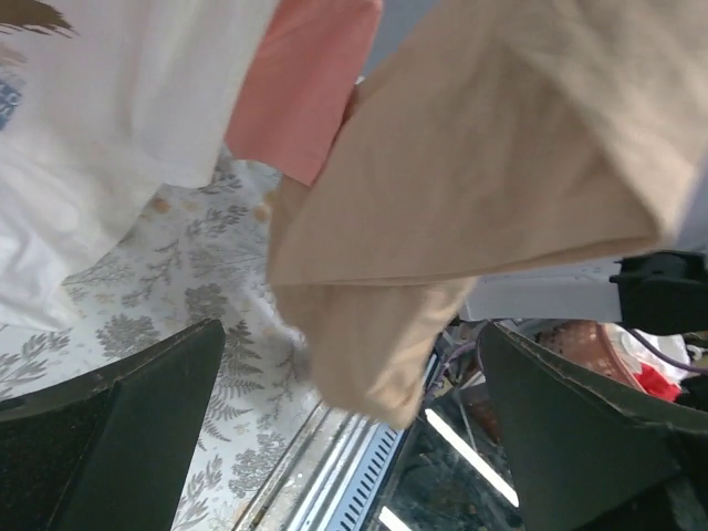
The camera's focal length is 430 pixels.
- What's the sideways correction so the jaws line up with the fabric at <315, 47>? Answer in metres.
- From here, 0.038 m left.
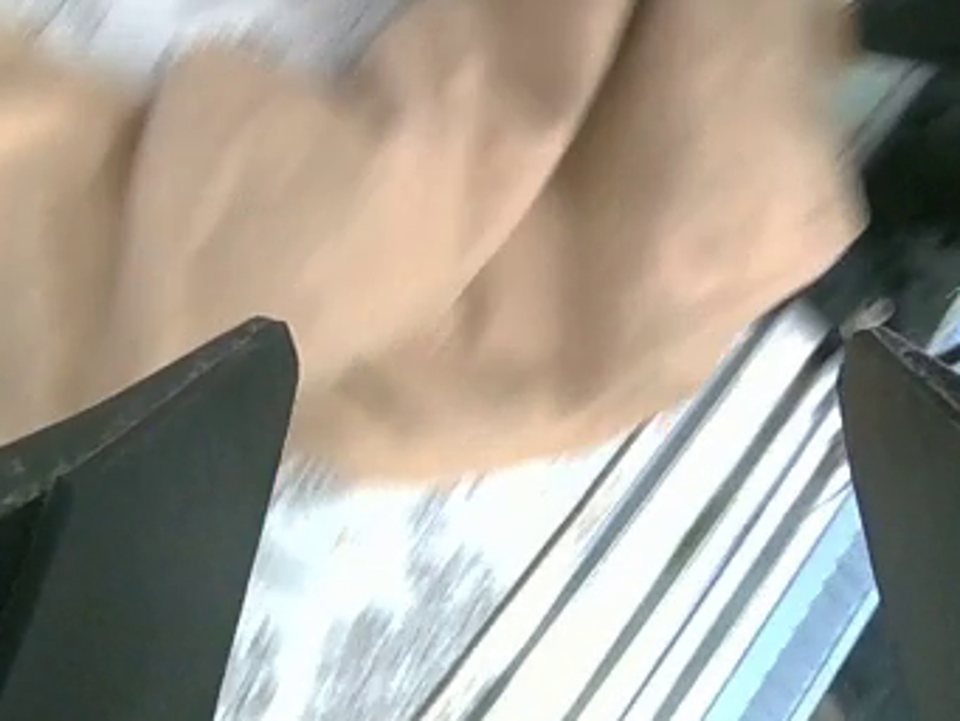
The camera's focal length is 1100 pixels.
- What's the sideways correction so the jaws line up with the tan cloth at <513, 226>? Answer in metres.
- From here, 0.016 m left.
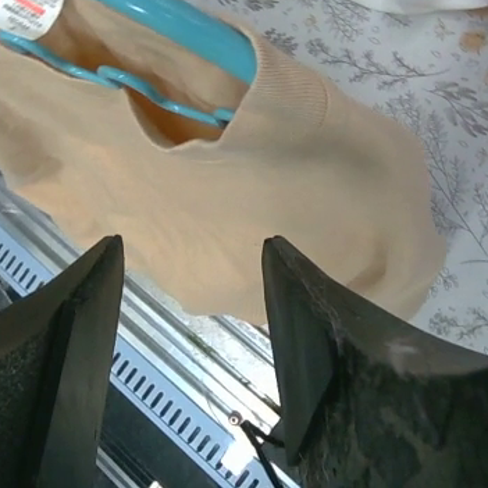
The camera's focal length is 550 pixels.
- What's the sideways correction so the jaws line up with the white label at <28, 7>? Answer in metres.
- From here, 0.065 m left.
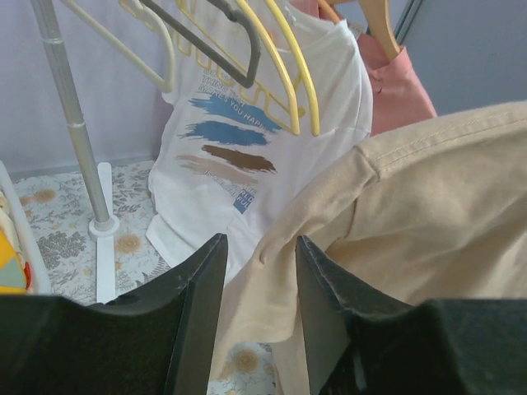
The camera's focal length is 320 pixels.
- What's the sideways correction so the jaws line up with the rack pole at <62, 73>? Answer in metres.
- From here, 0.251 m left.
